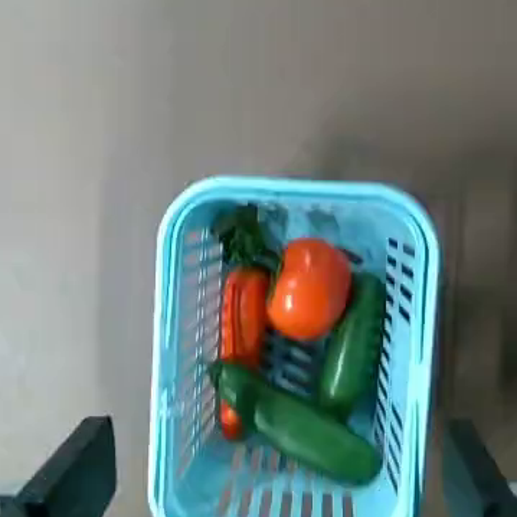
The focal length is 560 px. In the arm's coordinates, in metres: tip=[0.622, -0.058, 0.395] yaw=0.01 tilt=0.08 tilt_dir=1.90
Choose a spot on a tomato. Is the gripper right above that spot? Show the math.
Tomato: at (307, 290)
Where the gripper would land: (314, 279)
Error right in the image ≈ -0.005 m
Error up in the image ≈ -0.008 m
Image right, in the arm's axes = (cos(yaw), sin(yaw)) = (cos(0.01), sin(0.01)) = (1.000, 0.010)
Image up, in the arm's axes = (-sin(yaw), cos(yaw)) = (-0.010, 1.000)
Move = error right × image right + error up × image up = -0.005 × (1.000, 0.010) + (-0.008) × (-0.010, 1.000) = (-0.005, -0.008) m
New position = tip + move = (0.622, -0.058) + (-0.005, -0.008) = (0.617, -0.066) m
Length of the move = √((-0.005)² + (-0.008)²) = 0.009 m
Lined up (within 0.02 m)? 0.009 < 0.02, so yes
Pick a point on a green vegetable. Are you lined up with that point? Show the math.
Green vegetable: at (314, 432)
Where the gripper would land: (314, 279)
Error right in the image ≈ 0.000 m
Error up in the image ≈ -0.131 m
Image right, in the arm's axes = (cos(yaw), sin(yaw)) = (cos(0.01), sin(0.01)) = (1.000, 0.010)
Image up, in the arm's axes = (-sin(yaw), cos(yaw)) = (-0.010, 1.000)
Move = error right × image right + error up × image up = 0.000 × (1.000, 0.010) + (-0.131) × (-0.010, 1.000) = (0.001, -0.131) m
New position = tip + move = (0.622, -0.058) + (0.001, -0.131) = (0.623, -0.189) m
Length of the move = √(0.001² + (-0.131)²) = 0.131 m
Lined up (within 0.02 m)? 0.131 ≥ 0.02, so no
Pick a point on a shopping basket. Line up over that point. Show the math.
Shopping basket: at (186, 457)
Where the gripper would land: (314, 279)
Error right in the image ≈ -0.103 m
Error up in the image ≈ -0.141 m
Image right, in the arm's axes = (cos(yaw), sin(yaw)) = (cos(0.01), sin(0.01)) = (1.000, 0.010)
Image up, in the arm's axes = (-sin(yaw), cos(yaw)) = (-0.010, 1.000)
Move = error right × image right + error up × image up = -0.103 × (1.000, 0.010) + (-0.141) × (-0.010, 1.000) = (-0.102, -0.142) m
New position = tip + move = (0.622, -0.058) + (-0.102, -0.142) = (0.520, -0.200) m
Length of the move = √((-0.102)² + (-0.142)²) = 0.175 m
Already lined up (within 0.02 m)? 0.175 ≥ 0.02, so no
